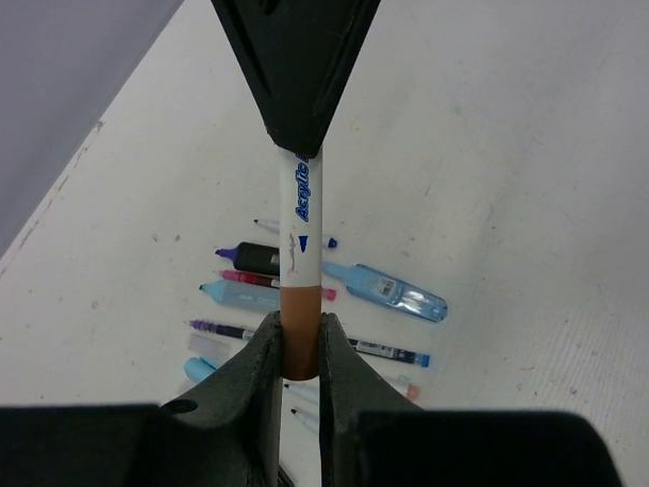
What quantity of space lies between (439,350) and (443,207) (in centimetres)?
12.4

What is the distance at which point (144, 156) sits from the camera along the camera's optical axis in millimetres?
484

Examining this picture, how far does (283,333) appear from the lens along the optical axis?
0.122m

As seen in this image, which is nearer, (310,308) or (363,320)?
(310,308)

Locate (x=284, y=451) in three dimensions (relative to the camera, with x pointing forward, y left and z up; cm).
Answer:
(32.4, 3.1, -16.4)

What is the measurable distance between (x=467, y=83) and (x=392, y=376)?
0.289 m

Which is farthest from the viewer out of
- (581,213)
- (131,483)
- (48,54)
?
(48,54)

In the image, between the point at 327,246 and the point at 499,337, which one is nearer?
the point at 499,337

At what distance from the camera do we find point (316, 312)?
0.405 feet

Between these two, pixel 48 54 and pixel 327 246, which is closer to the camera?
pixel 327 246

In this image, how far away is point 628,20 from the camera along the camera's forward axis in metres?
0.385

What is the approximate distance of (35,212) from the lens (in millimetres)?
500

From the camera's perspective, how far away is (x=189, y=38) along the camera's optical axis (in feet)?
1.777

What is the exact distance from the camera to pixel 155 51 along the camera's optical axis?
0.551m

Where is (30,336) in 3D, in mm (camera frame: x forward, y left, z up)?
(432, 306, -97)

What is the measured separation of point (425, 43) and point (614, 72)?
181 mm

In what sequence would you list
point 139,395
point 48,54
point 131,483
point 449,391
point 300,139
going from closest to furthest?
point 131,483 → point 300,139 → point 449,391 → point 139,395 → point 48,54

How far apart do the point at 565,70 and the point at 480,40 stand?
89 mm

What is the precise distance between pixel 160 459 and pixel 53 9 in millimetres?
605

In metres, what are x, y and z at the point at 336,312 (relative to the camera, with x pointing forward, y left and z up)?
(0.355, -0.011, -0.059)

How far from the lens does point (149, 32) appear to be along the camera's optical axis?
0.578m

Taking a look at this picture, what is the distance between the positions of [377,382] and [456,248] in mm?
282

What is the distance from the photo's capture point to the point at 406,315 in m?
0.338
